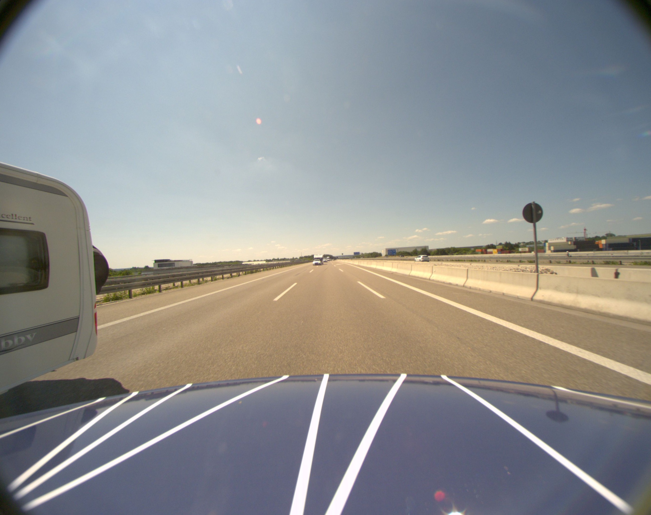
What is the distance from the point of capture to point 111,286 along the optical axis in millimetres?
3359

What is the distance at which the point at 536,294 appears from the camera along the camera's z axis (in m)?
7.01

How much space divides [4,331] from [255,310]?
5.67m

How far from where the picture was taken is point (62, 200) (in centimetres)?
260

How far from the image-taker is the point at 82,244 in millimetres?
2813

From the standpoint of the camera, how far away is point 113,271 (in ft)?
10.6

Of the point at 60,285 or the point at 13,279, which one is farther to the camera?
the point at 60,285

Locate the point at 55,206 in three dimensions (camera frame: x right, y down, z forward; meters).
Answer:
(-3.02, -0.59, 2.54)

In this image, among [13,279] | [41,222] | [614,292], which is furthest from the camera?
[614,292]

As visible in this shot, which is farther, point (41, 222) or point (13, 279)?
point (41, 222)

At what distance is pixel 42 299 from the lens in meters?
2.38

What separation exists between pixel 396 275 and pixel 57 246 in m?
18.5

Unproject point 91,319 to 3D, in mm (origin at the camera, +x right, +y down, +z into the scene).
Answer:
(-2970, 754, 2883)

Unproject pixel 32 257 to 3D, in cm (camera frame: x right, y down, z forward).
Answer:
(-305, -2, 236)

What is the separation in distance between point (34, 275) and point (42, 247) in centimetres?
31

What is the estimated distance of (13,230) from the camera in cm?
221

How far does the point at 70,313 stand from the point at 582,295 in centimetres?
988

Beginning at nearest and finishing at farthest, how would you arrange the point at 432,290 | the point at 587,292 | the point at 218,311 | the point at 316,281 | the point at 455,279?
the point at 587,292 < the point at 218,311 < the point at 432,290 < the point at 455,279 < the point at 316,281

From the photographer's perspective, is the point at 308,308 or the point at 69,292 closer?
the point at 69,292

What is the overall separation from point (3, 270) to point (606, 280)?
12.9m

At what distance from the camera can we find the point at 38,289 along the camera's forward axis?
243cm

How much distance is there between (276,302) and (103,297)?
609cm

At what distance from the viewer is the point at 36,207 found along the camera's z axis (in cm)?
237
